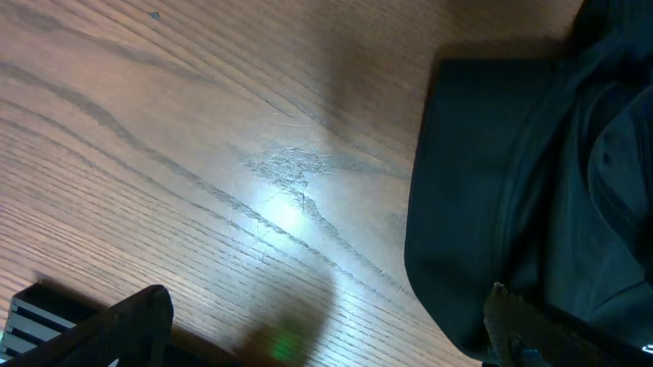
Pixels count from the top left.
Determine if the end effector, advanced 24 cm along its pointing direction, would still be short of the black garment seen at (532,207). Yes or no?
No
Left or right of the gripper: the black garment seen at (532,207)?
Right
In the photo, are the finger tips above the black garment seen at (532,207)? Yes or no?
No
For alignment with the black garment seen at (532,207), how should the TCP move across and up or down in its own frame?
13.8 cm right / 4.0 cm down
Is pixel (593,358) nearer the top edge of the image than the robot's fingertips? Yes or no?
No
